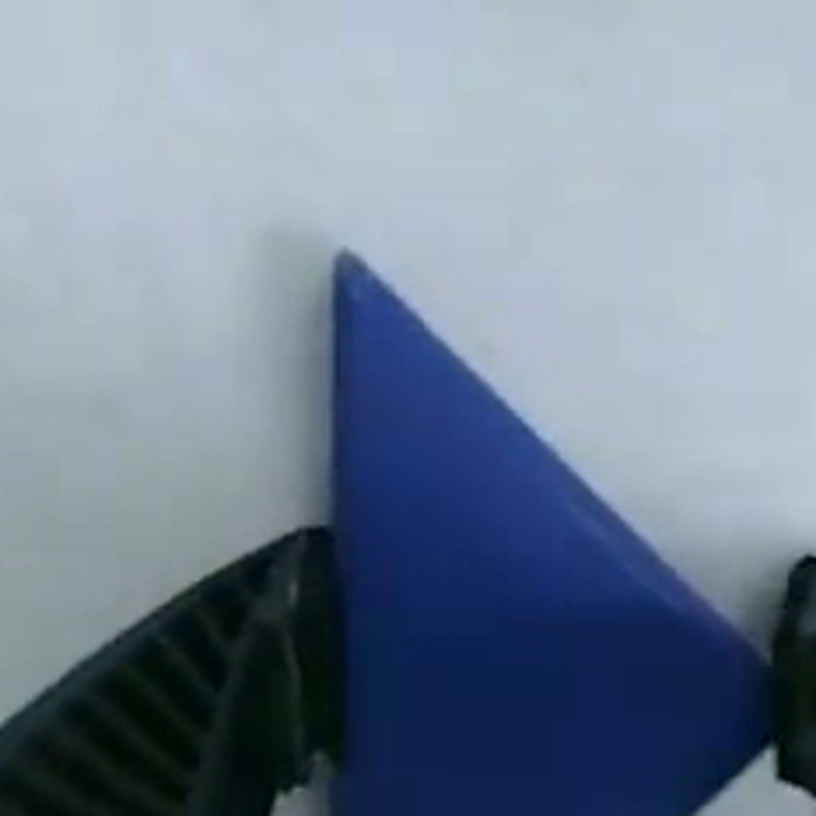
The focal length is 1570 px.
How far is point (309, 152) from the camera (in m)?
0.128
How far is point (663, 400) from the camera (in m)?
0.133
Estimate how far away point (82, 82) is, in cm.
12.6
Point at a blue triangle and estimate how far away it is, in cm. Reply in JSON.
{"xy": [488, 646], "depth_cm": 12.3}
